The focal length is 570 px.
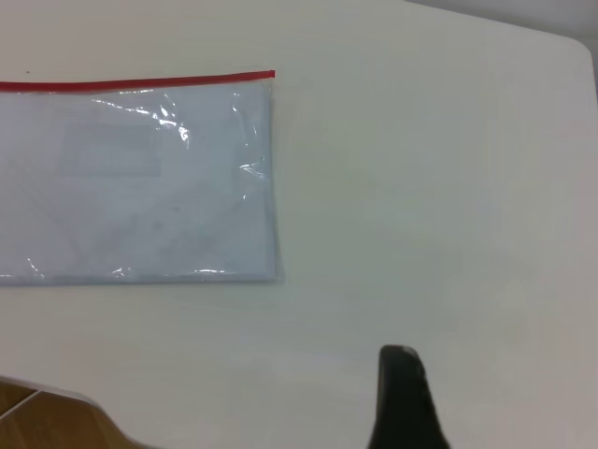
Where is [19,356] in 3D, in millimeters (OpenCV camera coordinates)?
(-217, 101, 454)

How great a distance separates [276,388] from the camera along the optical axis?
0.461 m

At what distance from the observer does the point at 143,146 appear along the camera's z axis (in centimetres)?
56.3

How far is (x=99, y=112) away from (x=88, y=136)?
31 mm

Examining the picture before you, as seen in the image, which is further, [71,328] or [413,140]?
[413,140]

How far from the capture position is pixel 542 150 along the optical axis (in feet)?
2.019

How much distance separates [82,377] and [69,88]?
11.87 inches

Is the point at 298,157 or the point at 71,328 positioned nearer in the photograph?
the point at 71,328

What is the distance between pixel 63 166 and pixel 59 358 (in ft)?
0.612

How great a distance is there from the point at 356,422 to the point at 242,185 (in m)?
0.241

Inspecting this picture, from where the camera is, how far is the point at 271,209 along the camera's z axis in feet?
1.784

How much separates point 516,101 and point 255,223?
338 millimetres

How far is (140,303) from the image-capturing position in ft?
1.592

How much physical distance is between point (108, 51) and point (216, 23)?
0.412 ft

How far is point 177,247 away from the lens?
20.23 inches

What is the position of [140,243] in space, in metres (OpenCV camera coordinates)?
(-0.138, 0.013, 0.512)

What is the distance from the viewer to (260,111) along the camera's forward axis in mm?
599

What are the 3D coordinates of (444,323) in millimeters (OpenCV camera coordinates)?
(133, 83, 504)

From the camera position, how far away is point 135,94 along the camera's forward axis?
1.947 feet

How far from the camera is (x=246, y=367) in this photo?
1.533 ft

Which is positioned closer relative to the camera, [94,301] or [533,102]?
[94,301]
